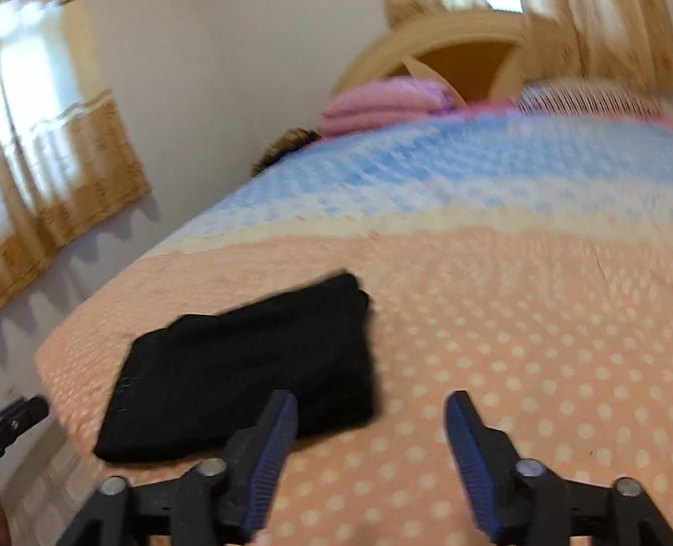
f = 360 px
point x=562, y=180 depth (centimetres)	49.7
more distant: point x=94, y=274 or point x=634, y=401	point x=94, y=274
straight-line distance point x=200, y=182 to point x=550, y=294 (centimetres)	206.5
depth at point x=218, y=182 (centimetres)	210.2
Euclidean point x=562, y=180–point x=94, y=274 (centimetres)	182.1
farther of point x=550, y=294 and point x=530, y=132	point x=530, y=132
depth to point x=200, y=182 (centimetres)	198.2
